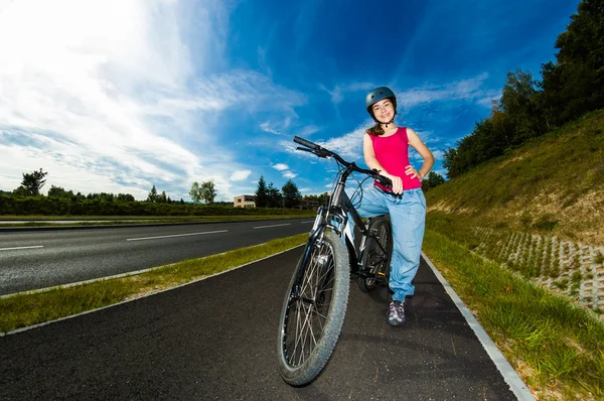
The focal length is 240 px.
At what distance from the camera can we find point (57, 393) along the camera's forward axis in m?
1.59

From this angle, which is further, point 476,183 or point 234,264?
point 476,183

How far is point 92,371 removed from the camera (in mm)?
1829

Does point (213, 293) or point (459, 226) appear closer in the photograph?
point (213, 293)

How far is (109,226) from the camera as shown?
14.3 metres

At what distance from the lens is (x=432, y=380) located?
6.04 ft

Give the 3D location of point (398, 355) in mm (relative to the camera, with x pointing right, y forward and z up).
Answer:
(885, 2182, -1422)

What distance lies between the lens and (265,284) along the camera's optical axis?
436 cm

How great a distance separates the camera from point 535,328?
8.15 feet

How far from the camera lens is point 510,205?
15.1m

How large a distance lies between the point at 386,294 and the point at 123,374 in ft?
11.7

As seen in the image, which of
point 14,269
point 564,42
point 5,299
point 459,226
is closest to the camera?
point 5,299

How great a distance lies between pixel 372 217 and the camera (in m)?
3.40

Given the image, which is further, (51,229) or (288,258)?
(51,229)

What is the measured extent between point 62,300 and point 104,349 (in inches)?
65.8

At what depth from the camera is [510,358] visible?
2105 millimetres

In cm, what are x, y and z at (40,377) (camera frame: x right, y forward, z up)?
(-191, 174, -129)

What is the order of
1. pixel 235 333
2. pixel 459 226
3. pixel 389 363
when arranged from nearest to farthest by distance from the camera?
pixel 389 363 → pixel 235 333 → pixel 459 226

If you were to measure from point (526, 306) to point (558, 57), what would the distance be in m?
50.9

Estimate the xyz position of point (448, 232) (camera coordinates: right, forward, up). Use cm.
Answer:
(963, 1558, -208)

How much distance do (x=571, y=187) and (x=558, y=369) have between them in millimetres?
14144

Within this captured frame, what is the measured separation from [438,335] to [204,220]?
23587 mm

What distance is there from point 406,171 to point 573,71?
4120cm
